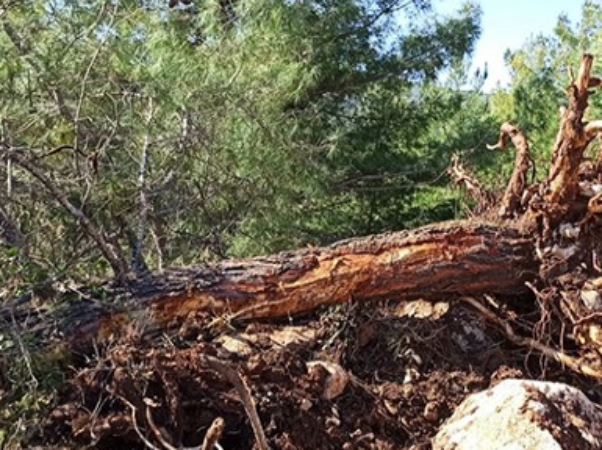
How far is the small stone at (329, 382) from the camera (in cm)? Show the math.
Edge pixels: (312, 360), (333, 399)
Real size ~ 14.6 cm
Size in the image = sqrt((333 - 312)**2 + (399 - 360)**2) = 44 px
Focal length ~ 850 px
Depth = focal length * real size / size in the image = 850 * 14.6 / 44 = 282.0 cm
